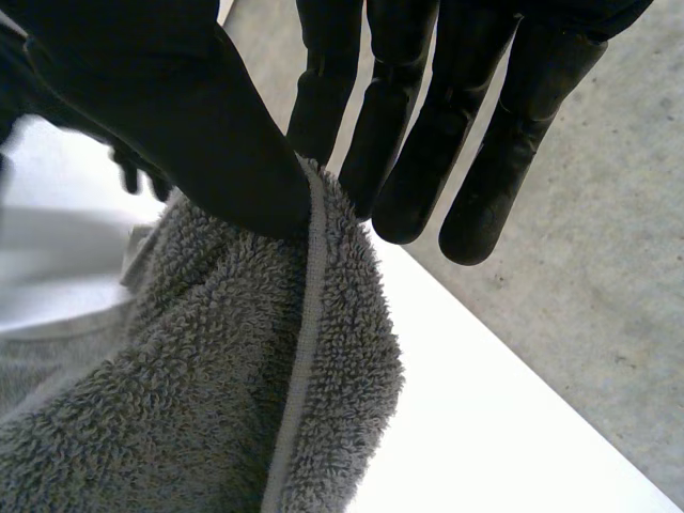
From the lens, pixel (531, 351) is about 27 in away.
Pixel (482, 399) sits 22 in from the camera.
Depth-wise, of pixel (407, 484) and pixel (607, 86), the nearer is pixel (407, 484).
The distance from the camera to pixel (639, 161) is 23 in.
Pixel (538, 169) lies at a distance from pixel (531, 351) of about 11 in.
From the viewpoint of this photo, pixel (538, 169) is 25 in away.
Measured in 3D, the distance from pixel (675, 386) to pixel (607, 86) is 17 in.
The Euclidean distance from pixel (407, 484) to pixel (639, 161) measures 21 in.
